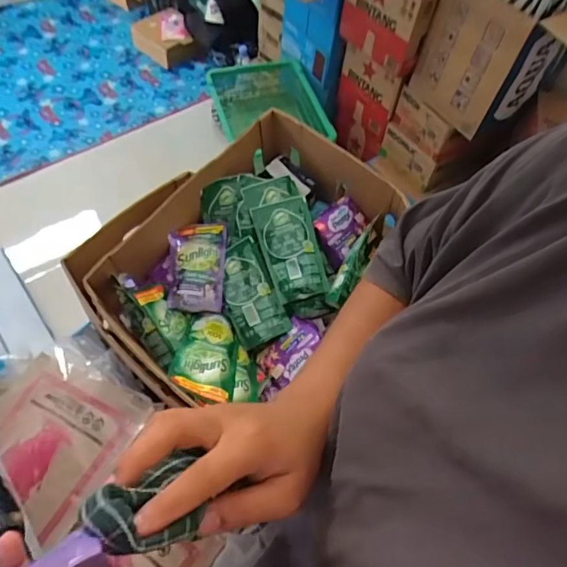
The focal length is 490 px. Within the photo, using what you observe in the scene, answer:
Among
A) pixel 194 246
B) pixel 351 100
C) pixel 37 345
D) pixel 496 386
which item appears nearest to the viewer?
pixel 496 386

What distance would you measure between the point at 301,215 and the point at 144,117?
1.567 meters

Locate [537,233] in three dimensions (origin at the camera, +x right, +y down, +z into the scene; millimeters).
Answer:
(132, -26, 253)

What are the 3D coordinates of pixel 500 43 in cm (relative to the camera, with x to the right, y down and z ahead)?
(54.2, -59.8, 121.1)

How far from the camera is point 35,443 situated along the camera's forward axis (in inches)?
29.38

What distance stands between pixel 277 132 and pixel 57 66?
1.920 meters

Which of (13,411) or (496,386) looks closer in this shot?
(496,386)

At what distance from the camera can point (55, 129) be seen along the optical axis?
6.574 ft

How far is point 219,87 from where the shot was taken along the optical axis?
1.793 metres

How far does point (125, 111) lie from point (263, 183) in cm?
161.5

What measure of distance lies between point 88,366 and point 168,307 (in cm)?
22.5

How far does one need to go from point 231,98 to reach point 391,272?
5.274ft

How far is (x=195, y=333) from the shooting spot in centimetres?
68.0

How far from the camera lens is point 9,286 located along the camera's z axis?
141.0cm

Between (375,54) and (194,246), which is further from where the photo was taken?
(375,54)

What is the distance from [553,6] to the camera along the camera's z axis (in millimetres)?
1176

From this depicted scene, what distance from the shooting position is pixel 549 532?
0.624ft

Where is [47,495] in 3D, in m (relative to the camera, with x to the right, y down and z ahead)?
(-0.345, 0.310, 0.709)

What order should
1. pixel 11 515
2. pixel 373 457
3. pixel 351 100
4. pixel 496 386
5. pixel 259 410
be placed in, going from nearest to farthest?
1. pixel 496 386
2. pixel 373 457
3. pixel 259 410
4. pixel 11 515
5. pixel 351 100

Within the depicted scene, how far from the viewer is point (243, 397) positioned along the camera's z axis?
636 mm

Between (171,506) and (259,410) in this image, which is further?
(259,410)

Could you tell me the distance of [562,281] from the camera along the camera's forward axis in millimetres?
233

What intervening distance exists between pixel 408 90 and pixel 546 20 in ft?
1.322
